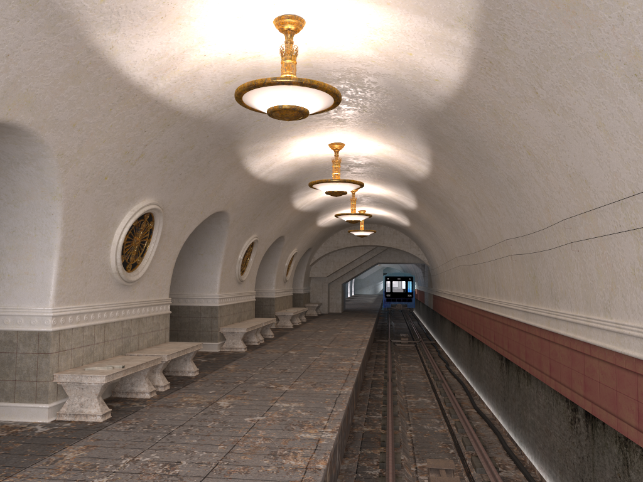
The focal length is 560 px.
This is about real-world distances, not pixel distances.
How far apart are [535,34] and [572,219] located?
215 cm

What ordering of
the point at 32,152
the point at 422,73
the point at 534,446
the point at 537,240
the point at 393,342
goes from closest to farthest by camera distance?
the point at 32,152 → the point at 422,73 → the point at 537,240 → the point at 534,446 → the point at 393,342

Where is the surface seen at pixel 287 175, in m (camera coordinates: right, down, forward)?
(-0.70, -1.37, 11.63)

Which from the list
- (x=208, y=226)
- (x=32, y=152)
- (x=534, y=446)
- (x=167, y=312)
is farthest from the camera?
(x=208, y=226)

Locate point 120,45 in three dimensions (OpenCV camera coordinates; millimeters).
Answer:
(-1761, -1717, 4889)

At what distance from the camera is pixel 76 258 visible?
6.45 metres

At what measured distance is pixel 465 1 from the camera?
4.11 metres

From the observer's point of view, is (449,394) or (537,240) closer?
(537,240)

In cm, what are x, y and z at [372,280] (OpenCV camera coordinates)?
(561, 436, 6184)

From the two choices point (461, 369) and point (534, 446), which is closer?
point (534, 446)

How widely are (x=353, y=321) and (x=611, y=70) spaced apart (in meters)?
18.3

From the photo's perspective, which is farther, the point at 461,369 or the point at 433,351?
the point at 433,351

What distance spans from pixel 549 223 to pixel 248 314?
32.3 feet

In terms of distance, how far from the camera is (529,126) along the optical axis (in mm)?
5138

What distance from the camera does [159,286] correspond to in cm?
892

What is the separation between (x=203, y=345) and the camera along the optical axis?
472 inches

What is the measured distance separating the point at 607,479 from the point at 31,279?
6218mm

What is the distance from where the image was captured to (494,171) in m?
7.03

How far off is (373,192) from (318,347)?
4.82 meters

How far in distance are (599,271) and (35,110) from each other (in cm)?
515

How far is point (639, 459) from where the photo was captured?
4.54m

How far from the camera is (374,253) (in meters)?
25.8

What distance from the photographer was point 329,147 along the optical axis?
1014 centimetres
